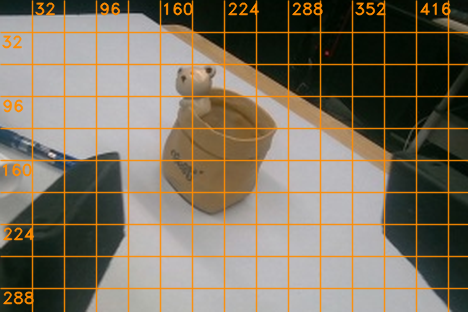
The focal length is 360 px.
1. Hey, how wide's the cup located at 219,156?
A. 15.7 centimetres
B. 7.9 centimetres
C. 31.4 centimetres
B. 7.9 centimetres
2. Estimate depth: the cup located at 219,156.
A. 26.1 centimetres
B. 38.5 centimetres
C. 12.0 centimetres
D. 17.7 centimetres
A. 26.1 centimetres
